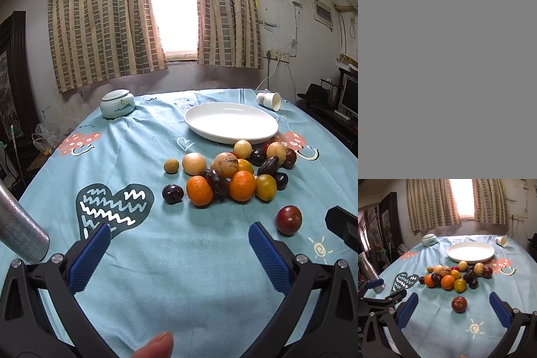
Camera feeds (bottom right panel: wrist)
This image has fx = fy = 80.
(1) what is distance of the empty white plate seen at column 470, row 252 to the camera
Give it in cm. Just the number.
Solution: 45.4
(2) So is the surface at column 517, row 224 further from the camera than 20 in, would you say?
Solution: Yes
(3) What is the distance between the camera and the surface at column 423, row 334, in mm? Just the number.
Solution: 152
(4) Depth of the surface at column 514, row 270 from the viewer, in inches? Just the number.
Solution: 10.4
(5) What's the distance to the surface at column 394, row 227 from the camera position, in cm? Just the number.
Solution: 128.7
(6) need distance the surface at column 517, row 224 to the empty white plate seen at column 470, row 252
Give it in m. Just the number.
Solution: 1.076
